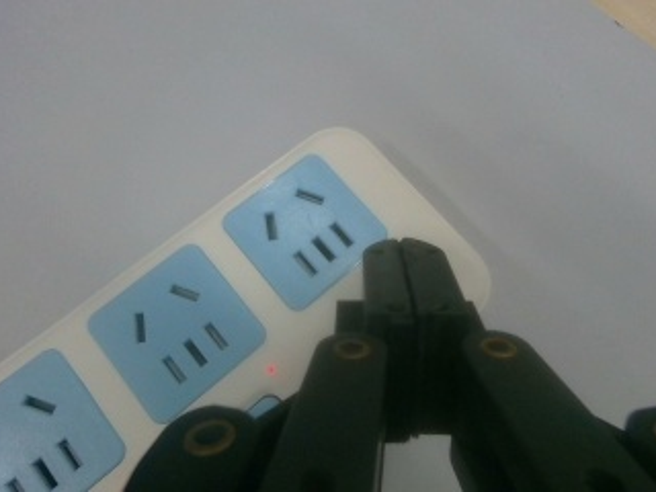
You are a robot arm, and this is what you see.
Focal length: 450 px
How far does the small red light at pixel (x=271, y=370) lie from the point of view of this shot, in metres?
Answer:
Roughly 0.114 m from the viewpoint.
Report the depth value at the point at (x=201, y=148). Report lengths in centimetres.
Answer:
It's 16.4 cm away.
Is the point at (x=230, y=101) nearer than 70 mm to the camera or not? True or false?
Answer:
False
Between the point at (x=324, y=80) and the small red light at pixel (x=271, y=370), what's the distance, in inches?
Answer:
roughly 4.4 in
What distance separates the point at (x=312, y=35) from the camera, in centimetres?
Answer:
Somewhere near 17.6 cm.
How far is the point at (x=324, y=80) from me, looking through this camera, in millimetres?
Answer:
About 171 mm from the camera.
